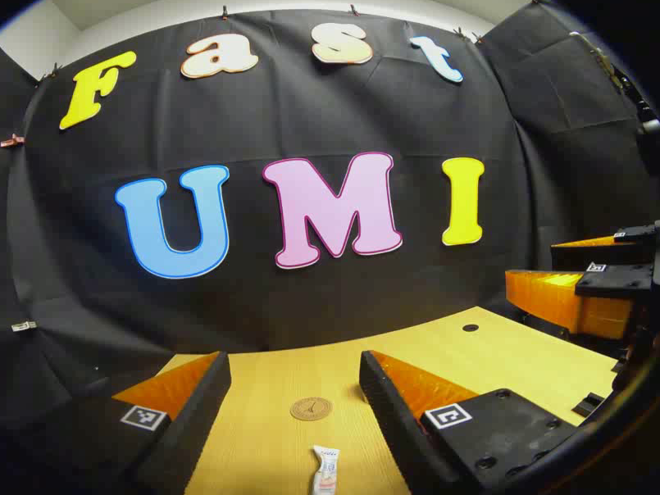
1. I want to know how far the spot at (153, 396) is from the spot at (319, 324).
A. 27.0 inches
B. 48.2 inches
A.
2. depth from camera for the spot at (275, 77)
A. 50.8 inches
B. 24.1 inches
B.
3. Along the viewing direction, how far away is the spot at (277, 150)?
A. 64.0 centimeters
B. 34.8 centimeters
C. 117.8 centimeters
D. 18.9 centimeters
A.
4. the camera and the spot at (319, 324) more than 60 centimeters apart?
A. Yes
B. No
A.
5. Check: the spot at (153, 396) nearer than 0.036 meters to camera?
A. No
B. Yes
A.
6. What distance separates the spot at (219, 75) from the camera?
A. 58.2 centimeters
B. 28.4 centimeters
A.
